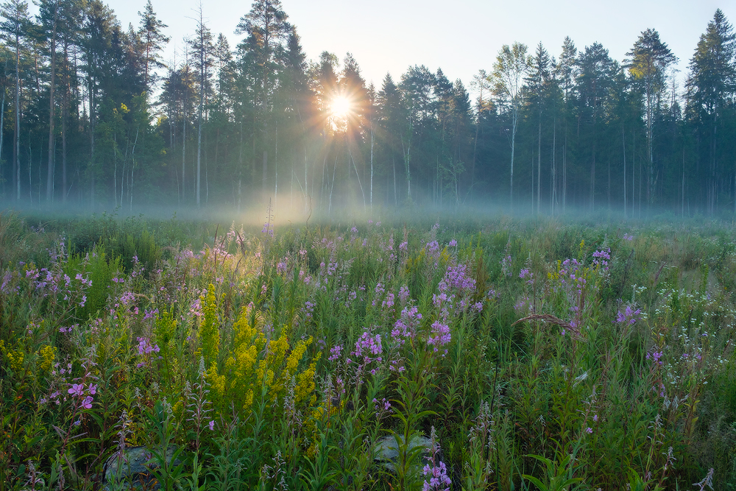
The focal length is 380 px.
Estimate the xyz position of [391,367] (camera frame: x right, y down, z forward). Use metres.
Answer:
(0.13, 0.70, 2.17)

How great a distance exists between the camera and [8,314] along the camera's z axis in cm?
274

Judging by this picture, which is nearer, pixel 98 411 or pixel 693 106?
pixel 98 411

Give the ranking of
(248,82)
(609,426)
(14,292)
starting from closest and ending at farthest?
(609,426), (14,292), (248,82)

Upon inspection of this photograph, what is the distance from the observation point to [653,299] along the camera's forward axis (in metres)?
4.55

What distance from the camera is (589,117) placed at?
1650 inches

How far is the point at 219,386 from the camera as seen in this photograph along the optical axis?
166 cm

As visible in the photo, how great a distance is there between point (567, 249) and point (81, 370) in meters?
8.08

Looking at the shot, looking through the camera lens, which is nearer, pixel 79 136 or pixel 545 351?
pixel 545 351

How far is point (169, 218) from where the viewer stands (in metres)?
16.5

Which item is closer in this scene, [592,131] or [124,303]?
[124,303]

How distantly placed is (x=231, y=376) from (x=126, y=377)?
70cm

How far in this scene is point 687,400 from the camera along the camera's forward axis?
2.00m

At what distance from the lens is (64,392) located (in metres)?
1.92

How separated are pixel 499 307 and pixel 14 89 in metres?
44.5

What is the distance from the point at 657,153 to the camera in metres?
41.1

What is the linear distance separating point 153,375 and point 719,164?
53.5 meters

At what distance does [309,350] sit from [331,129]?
34138 mm

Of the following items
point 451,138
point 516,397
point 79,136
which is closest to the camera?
point 516,397

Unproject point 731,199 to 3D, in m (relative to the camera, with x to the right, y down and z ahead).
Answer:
(37.56, -4.71, 39.16)

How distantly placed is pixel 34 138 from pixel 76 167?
14.4ft

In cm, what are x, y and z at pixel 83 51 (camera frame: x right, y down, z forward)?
(-2376, -1617, 3169)

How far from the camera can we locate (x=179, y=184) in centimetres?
4056
